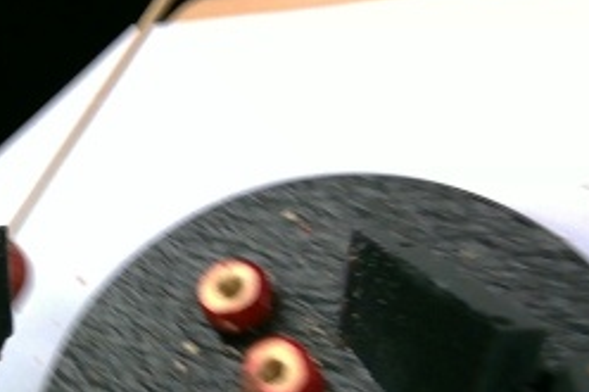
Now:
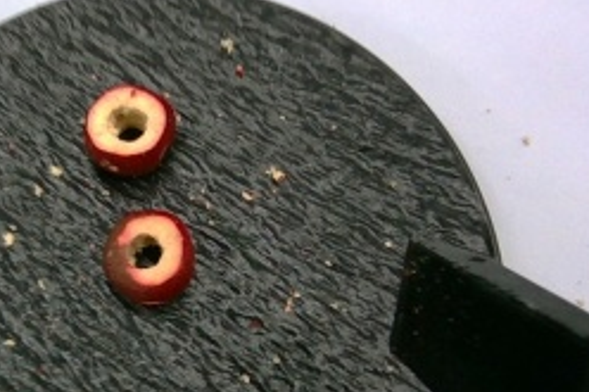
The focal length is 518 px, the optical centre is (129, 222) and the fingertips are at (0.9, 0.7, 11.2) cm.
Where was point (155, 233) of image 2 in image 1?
[277, 354]
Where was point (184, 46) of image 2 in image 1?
[257, 229]
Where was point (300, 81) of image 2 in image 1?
[357, 218]
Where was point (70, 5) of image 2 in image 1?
[168, 234]
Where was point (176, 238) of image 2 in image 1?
[296, 354]
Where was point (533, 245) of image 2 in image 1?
out of view
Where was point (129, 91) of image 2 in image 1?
[222, 265]
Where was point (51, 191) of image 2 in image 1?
[191, 364]
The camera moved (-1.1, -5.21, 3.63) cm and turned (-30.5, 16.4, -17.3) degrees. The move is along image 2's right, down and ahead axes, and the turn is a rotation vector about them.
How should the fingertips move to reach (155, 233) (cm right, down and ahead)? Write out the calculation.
In image 1: (277, 354)
Lens distortion: small
Without the rotation = (277, 354) rotated by (30.5, -16.4, 17.3) degrees = (121, 89)
Disparity in y = 89 - 233 = -144 px
Pixels from centre = 89 - 222 = -133 px
Depth = (focal length * move down - pixels from centre * move ahead) / disparity = (518 * (-5.21) - (-133) * 3.63) / (-144) = (-2698.78 - (-482.79)) / (-144) = -2215.99 / (-144) = 15.4 cm
Right of the camera = (x - centre x) * depth / focal length = (155 - 129) * 15.4 / 518 = 0.8 cm
Down from the camera = (y - centre y) * depth / focal length = (233 - 222) * 15.4 / 518 = 0.3 cm
From the fingertips = (right, down, depth) - fingertips = (0.8, 0.3, 15.4) - (0.9, 0.7, 11.2) = (-0.1, -0.4, 4.2) cm
Is that point where the fingertips would close? no
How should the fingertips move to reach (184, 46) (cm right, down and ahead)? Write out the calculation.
In image 1: (257, 229)
Lens distortion: small
Without the rotation = (257, 229) rotated by (30.5, -16.4, 17.3) degrees = (148, -45)
Disparity in y = -45 - 46 = -91 px
Pixels from centre = -45 - 222 = -267 px
Depth = (focal length * move down - pixels from centre * move ahead) / disparity = (518 * (-5.21) - (-267) * 3.63) / (-91) = (-2698.78 - (-969.21)) / (-91) = -1729.57 / (-91) = 19.0 cm
Right of the camera = (x - centre x) * depth / focal length = (184 - 129) * 19.0 / 518 = 2.0 cm
Down from the camera = (y - centre y) * depth / focal length = (46 - 222) * 19.0 / 518 = -6.5 cm
From the fingertips = (right, down, depth) - fingertips = (2.0, -6.5, 19.0) - (0.9, 0.7, 11.2) = (1.1, -7.2, 7.8) cm
Is that point where the fingertips would close? no
